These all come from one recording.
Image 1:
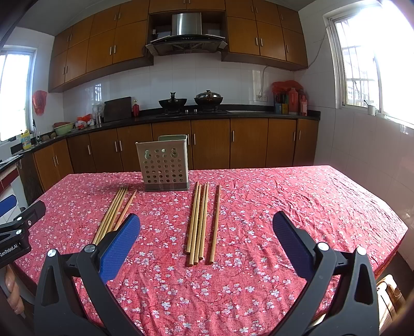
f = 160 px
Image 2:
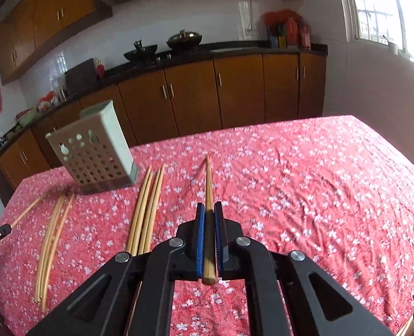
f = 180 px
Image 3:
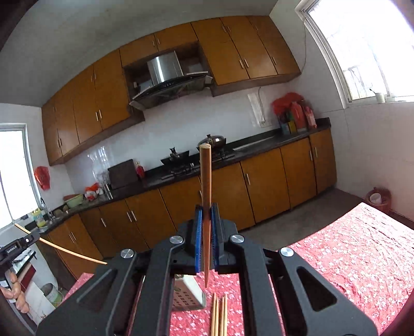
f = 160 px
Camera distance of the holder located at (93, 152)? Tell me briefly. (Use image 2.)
24.3 centimeters, roughly.
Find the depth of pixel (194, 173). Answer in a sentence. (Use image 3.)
The camera is 139.6 centimeters from pixel (194, 173).
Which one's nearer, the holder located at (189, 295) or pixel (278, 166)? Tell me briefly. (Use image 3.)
The holder located at (189, 295), it seems.
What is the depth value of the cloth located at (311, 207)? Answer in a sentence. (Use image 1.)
Its depth is about 33.5 centimeters.
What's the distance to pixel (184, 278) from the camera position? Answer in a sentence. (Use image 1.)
It's roughly 19.3 centimeters from the lens.
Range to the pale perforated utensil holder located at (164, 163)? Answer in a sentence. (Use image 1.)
I'd say 41.0 centimeters.
